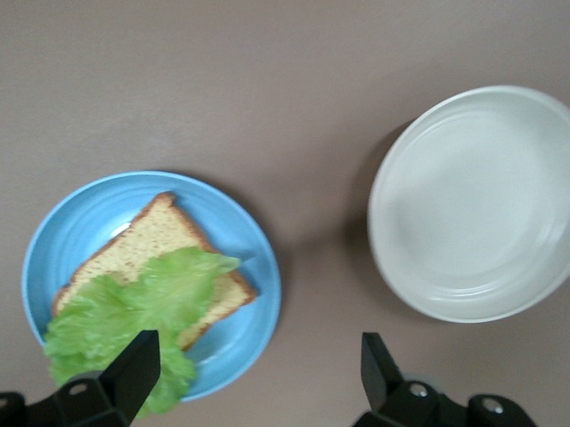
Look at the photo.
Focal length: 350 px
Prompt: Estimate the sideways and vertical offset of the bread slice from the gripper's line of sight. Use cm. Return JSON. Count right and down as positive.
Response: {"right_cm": -8.6, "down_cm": -3.6}

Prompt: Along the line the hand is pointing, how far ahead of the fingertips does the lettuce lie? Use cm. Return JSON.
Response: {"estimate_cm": 9.8}

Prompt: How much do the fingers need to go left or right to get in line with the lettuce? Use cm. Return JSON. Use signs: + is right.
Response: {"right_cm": -7.6}

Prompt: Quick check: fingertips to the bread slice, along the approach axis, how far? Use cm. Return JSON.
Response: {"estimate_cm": 11.3}

